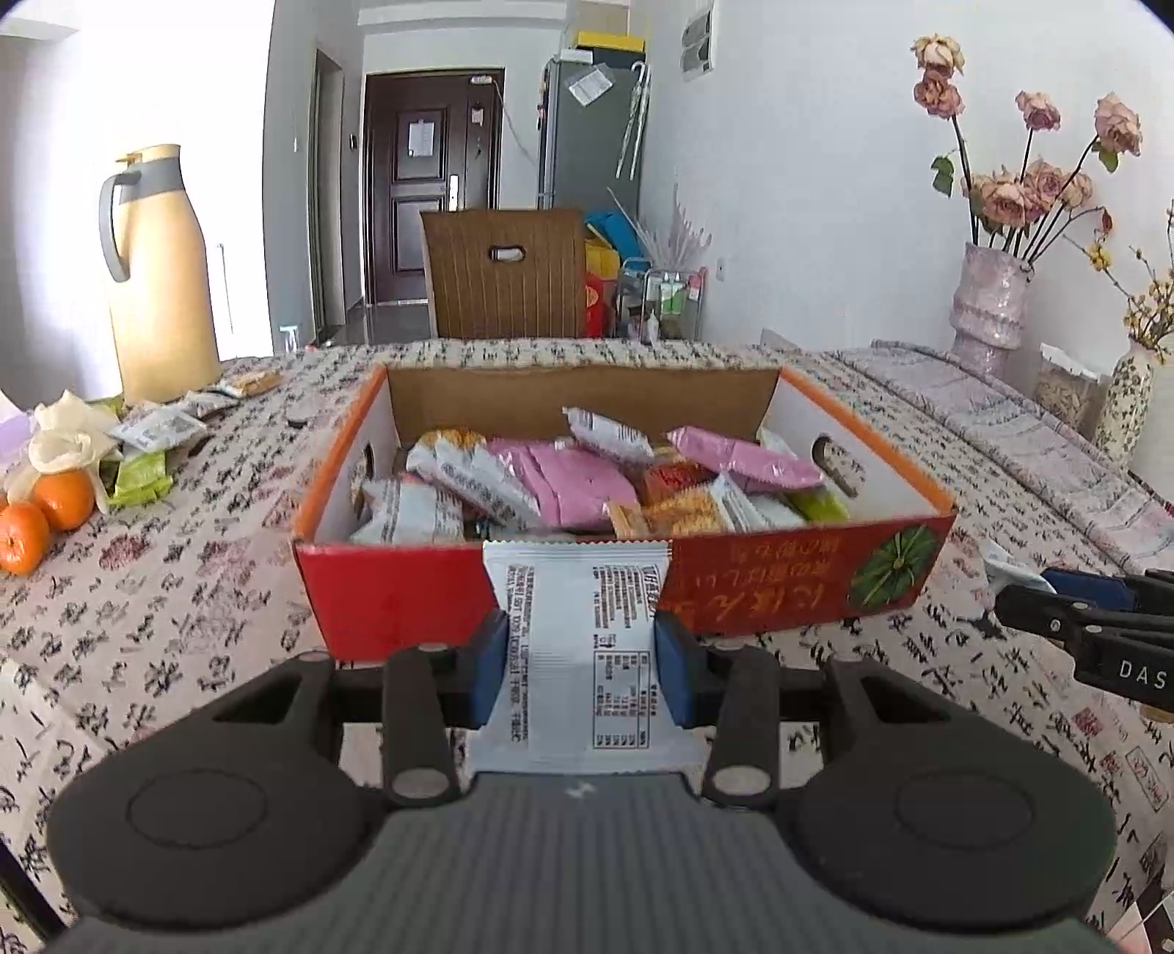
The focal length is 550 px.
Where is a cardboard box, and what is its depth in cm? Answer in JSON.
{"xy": [376, 601], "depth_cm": 21.2}
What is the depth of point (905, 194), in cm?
93.0
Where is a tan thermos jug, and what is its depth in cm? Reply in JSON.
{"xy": [152, 240], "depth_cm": 41.7}
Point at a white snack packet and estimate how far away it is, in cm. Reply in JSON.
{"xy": [596, 432], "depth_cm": 33.8}
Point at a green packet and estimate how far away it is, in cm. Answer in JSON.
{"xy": [140, 481], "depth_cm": 32.3}
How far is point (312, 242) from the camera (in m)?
2.95
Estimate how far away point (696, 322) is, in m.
2.15
